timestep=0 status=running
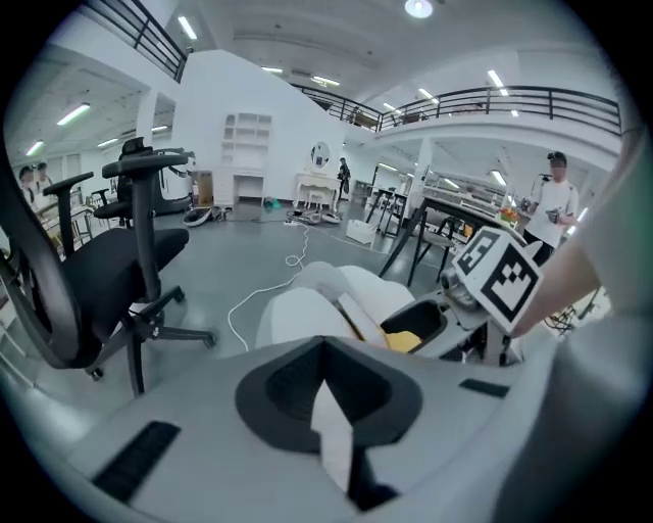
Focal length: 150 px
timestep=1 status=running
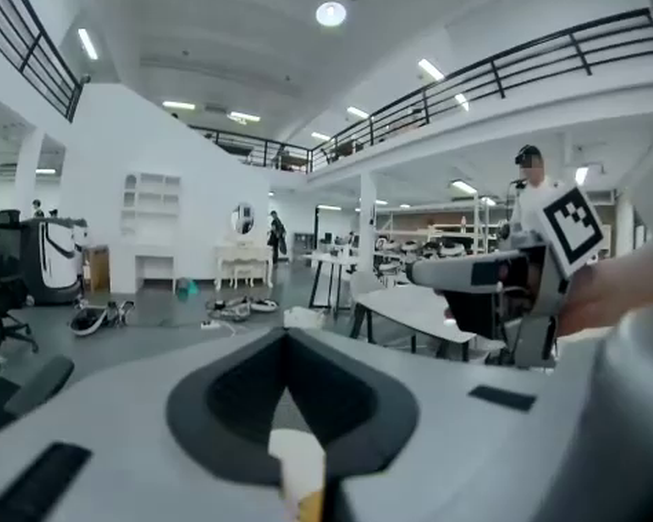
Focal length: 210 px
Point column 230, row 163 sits 3.28 m from the camera.
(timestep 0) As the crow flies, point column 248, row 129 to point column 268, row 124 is 0.42 m.
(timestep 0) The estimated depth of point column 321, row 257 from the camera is 1.41 m.
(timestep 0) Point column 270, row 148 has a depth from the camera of 2.70 m.
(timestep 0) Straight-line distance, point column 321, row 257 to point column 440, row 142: 4.68 m.
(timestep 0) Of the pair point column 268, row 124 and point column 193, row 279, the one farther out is point column 268, row 124.
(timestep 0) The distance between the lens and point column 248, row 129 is 2.32 m.
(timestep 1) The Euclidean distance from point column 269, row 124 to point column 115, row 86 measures 6.39 m.
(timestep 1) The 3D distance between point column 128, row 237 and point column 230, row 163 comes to 2.23 m.
